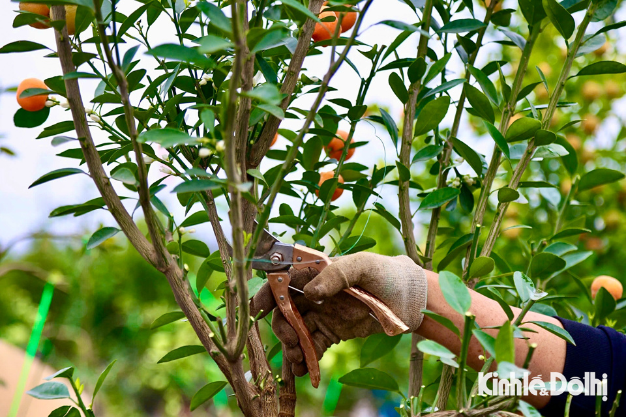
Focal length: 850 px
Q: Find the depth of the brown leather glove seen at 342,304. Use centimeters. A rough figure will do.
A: Maybe 102 cm.
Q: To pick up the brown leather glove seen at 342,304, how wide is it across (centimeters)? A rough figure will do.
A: Maybe 9 cm.
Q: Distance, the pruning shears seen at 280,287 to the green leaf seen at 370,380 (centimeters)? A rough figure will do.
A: Straight line: 15 cm.
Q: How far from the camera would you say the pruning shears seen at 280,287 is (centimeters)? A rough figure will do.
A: About 94 cm.
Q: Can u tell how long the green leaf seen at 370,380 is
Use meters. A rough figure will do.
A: Roughly 0.06 m at its longest.
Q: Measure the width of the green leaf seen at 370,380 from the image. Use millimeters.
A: Looks like 24 mm.
